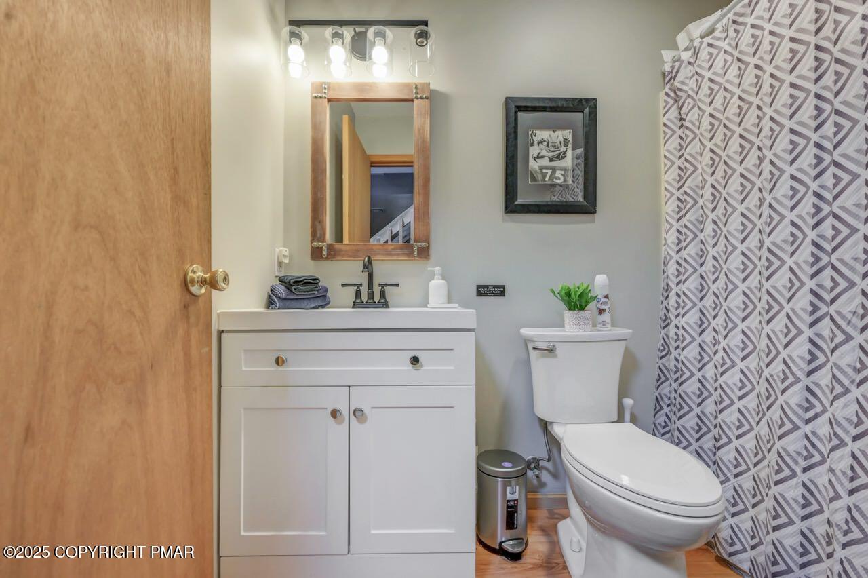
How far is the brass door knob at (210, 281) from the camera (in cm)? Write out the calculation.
Opposite edges: (184, 280), (229, 280)
True span ≈ 10.0 cm
Apparent span = 229 - 184 = 45 px
Focal length ≈ 340 px
Distance from the camera = focal length · true span / apparent span = 340 · 10.0 / 45 = 75.6 cm
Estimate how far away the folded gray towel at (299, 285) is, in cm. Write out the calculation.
Opposite edges: (278, 282), (320, 282)
True span ≈ 16.2 cm
Apparent span = 320 - 278 = 42 px
Distance from the camera = focal length · true span / apparent span = 340 · 16.2 / 42 = 131.1 cm
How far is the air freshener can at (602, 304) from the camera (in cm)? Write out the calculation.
Opposite edges: (601, 274), (604, 329)
True span ≈ 22.1 cm
Apparent span = √((604 - 601)² + (329 - 274)²) = 55 px
Distance from the camera = focal length · true span / apparent span = 340 · 22.1 / 55 = 136.6 cm
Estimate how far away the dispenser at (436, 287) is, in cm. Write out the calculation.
Opposite edges: (438, 267), (438, 306)
True span ≈ 16.2 cm
Apparent span = 306 - 267 = 39 px
Distance from the camera = focal length · true span / apparent span = 340 · 16.2 / 39 = 141.2 cm
